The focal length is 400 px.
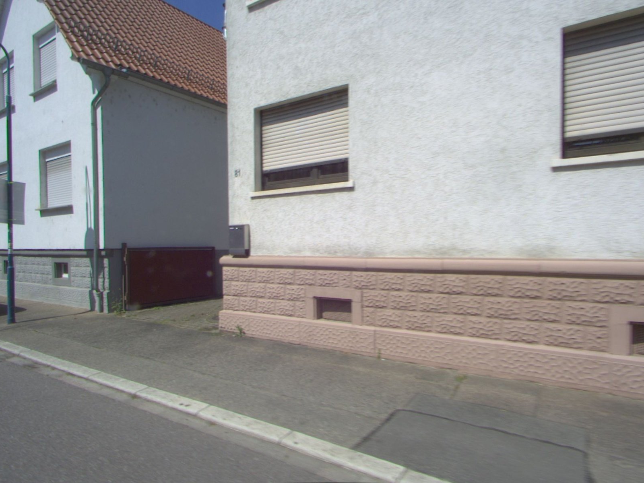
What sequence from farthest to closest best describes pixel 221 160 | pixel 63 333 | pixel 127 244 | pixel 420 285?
pixel 221 160
pixel 127 244
pixel 63 333
pixel 420 285

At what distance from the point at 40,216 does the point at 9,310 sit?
8.18 feet

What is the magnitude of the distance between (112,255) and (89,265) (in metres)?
0.95

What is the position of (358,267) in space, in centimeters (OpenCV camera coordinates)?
(48, 33, 521)

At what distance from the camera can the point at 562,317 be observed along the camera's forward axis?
3.94 metres

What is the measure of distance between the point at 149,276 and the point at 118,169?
7.96 ft

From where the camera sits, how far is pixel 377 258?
511cm

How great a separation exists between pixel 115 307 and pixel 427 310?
7153 mm

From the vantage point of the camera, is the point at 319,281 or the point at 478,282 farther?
the point at 319,281

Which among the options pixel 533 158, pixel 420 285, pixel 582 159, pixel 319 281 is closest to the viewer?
pixel 582 159

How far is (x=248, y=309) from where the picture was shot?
251 inches

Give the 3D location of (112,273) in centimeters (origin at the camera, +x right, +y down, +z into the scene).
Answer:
(-463, 67, 883)

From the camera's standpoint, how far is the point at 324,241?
221 inches

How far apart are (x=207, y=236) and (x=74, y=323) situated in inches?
154

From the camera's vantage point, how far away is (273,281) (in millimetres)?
6093

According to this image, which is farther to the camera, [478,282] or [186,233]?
[186,233]

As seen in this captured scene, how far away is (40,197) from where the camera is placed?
10560 millimetres

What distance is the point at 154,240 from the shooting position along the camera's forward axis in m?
9.63

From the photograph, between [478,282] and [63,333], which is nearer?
[478,282]

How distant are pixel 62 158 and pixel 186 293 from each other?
4.50m

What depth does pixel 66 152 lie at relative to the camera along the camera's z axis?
10006 millimetres

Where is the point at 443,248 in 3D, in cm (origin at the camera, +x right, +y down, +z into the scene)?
(145, 8, 467)

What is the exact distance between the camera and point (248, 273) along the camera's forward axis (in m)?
6.35
